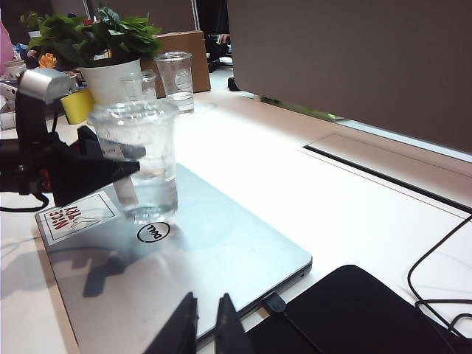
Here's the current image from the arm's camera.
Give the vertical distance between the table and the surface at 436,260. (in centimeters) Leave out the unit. 0.0
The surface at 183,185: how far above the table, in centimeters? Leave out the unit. 1.8
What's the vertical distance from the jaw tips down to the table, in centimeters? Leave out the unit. 19.3
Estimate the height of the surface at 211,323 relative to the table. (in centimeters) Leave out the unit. 1.9
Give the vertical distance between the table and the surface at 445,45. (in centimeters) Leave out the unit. 17.7
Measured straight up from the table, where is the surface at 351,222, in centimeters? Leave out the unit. 0.0
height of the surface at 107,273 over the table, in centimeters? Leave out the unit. 1.9
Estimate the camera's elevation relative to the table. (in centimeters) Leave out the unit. 27.0
